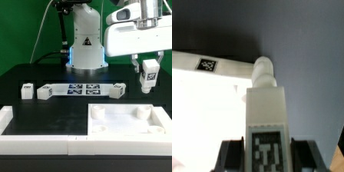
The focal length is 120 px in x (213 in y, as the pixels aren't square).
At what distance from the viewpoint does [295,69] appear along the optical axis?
196mm

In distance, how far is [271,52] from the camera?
0.184 meters

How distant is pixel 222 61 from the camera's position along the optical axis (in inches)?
6.83

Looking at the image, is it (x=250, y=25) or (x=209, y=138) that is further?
(x=209, y=138)

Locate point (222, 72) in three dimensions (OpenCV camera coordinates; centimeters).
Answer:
(-4.9, -0.9, 16.0)

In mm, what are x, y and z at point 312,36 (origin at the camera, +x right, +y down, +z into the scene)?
(79, -41, 183)

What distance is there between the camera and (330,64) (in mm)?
200

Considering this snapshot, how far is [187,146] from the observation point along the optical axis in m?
0.213

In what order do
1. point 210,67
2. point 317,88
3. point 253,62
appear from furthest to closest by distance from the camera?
point 317,88 → point 253,62 → point 210,67

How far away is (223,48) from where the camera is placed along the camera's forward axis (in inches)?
6.88

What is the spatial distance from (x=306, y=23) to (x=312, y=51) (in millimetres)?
28

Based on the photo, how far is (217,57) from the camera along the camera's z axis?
17.8 centimetres

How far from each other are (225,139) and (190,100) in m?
0.068

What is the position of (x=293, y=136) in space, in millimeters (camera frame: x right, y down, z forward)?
(65, 56, 235)

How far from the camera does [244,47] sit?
0.582ft

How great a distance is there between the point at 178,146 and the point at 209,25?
13.7cm

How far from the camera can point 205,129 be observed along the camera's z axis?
20.7cm

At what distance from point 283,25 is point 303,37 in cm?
3.3

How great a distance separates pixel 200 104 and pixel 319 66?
0.640ft

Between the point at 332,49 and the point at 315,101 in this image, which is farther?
the point at 315,101

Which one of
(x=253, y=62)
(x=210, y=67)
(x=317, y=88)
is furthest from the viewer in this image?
(x=317, y=88)

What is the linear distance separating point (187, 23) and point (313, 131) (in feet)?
0.772

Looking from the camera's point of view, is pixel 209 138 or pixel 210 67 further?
pixel 209 138
